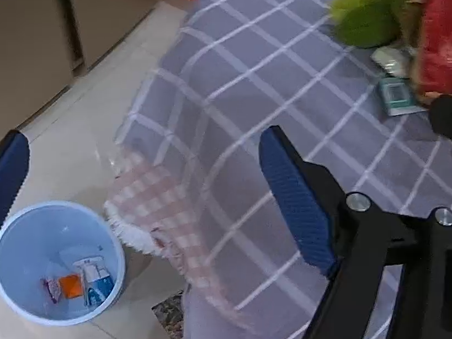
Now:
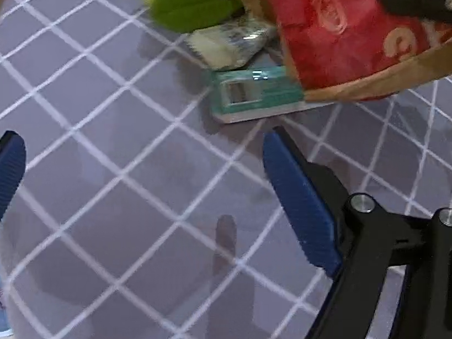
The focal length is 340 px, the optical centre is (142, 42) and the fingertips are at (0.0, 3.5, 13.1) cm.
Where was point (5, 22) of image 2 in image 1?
[205, 15]
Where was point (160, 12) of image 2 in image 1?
[345, 27]
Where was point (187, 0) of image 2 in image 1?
[364, 20]
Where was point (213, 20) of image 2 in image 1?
[382, 39]
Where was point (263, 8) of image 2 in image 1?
[411, 36]
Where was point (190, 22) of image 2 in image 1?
[364, 38]
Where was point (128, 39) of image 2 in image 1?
[313, 43]
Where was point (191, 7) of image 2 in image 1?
[366, 26]
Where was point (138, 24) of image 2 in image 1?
[317, 33]
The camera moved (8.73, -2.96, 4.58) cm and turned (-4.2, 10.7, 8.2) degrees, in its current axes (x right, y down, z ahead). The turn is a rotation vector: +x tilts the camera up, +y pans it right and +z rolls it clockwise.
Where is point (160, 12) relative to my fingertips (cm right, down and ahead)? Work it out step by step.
In image 1: (345, 27)
Lens distortion: too large to triangulate
Depth ≈ 19.5 cm
Right of the camera = (x − centre x) × depth ÷ focal length = (160 − 142) × 19.5 ÷ 340 = 1.0 cm
Down from the camera = (y − centre y) × depth ÷ focal length = (12 − 42) × 19.5 ÷ 340 = -1.7 cm
From the fingertips = (right, down, depth) − fingertips = (1.0, -1.7, 19.5) − (0.0, 3.5, 13.1) = (1.0, -5.2, 6.4) cm
Is that point where the fingertips would close? no
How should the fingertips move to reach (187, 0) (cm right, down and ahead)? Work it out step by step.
In image 1: (364, 20)
Lens distortion: too large to triangulate
Depth ≈ 18.8 cm
Right of the camera = (x − centre x) × depth ÷ focal length = (187 − 142) × 18.8 ÷ 340 = 2.5 cm
Down from the camera = (y − centre y) × depth ÷ focal length = (0 − 42) × 18.8 ÷ 340 = -2.3 cm
From the fingertips = (right, down, depth) − fingertips = (2.5, -2.3, 18.8) − (0.0, 3.5, 13.1) = (2.5, -5.8, 5.7) cm
Is that point where the fingertips would close? no
